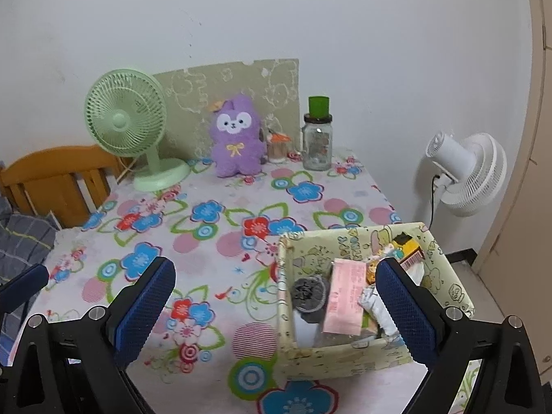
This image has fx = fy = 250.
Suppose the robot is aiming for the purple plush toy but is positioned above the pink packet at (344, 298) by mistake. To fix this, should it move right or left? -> left
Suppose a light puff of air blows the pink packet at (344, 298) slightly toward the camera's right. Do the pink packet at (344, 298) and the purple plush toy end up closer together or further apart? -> further apart
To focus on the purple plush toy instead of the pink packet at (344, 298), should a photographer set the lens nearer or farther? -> farther
